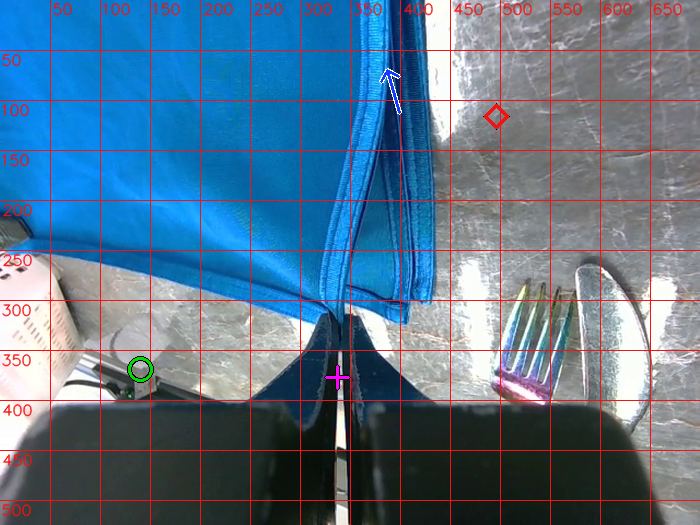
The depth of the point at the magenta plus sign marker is 96 millimetres.
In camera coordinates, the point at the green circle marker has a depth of 490 millimetres.
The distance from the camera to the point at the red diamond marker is 123 millimetres.
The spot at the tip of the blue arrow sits 123 millimetres from the camera.
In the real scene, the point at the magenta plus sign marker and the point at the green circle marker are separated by 469 millimetres, point to point.
